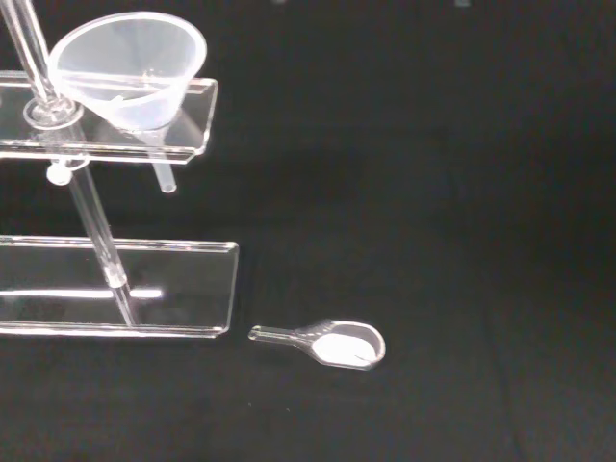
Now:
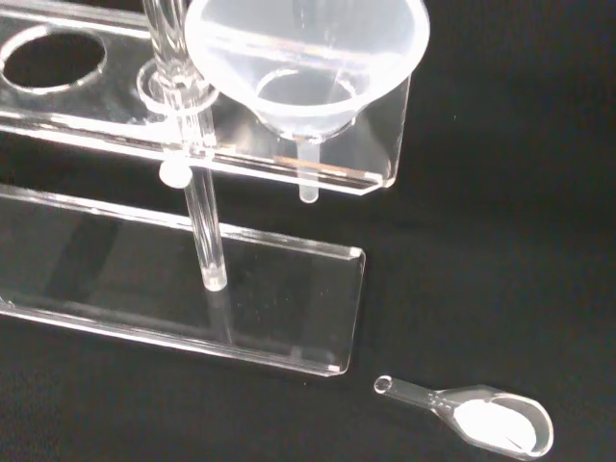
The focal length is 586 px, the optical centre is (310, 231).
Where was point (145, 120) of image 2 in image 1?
[31, 134]
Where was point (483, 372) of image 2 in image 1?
[334, 315]
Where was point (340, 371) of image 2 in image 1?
[222, 329]
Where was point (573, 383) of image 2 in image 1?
[402, 313]
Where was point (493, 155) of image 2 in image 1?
[336, 163]
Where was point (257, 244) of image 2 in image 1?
[150, 250]
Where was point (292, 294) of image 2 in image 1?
[181, 282]
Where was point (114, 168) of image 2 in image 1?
[25, 210]
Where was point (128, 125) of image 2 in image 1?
[19, 139]
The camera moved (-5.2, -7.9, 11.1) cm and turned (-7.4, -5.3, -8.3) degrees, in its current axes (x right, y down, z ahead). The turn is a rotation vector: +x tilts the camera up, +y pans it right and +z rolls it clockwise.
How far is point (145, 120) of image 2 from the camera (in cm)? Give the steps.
Same point in image 1: (31, 134)
Lens distortion: small
Corrected for the turn = (31, 134) rotated by (7.4, 5.3, 8.3) degrees = (109, 24)
Disparity in y = 24 − 120 = -96 px
Pixels from centre = 24 − 231 = -207 px
Depth = (focal length × move down − pixels from centre × move ahead) ÷ disparity = (586 × (-7.9) − (-207) × 11.1) ÷ (-96) = (-4629.4 − (-2297.7)) ÷ (-96) = -2331.7 ÷ (-96) = 24.3 cm
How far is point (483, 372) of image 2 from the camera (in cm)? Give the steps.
Same point in image 1: (334, 315)
Lens distortion: small
Corrected for the turn = (334, 315) rotated by (7.4, 5.3, 8.3) degrees = (381, 246)
Disparity in y = 246 − 372 = -126 px
Pixels from centre = 246 − 231 = 15 px
Depth = (focal length × move down − pixels from centre × move ahead) ÷ disparity = (586 × (-7.9) − 15 × 11.1) ÷ (-126) = (-4629.4 − 166.5) ÷ (-126) = -4795.9 ÷ (-126) = 38.1 cm
